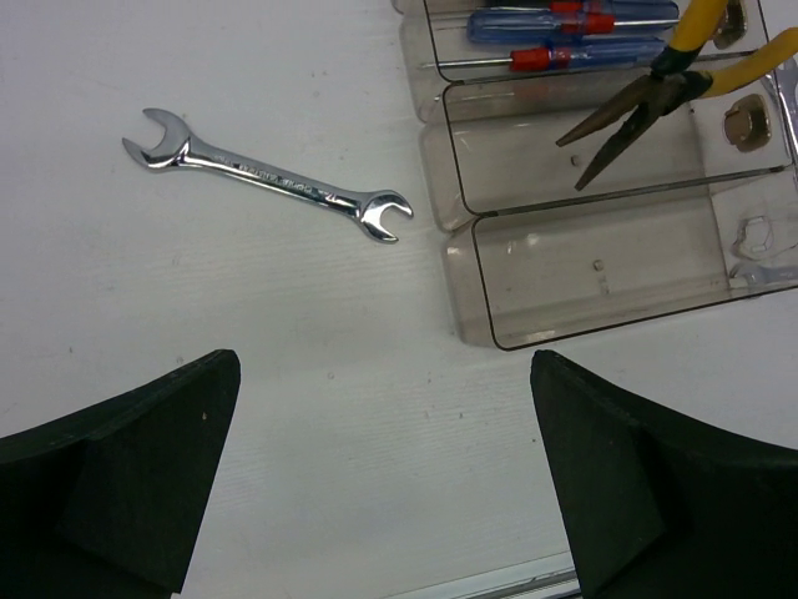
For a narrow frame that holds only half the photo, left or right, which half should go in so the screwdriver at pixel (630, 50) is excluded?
left
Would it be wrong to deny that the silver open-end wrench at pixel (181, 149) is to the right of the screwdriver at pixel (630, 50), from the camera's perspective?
no
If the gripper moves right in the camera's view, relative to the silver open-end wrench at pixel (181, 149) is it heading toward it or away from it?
away from it
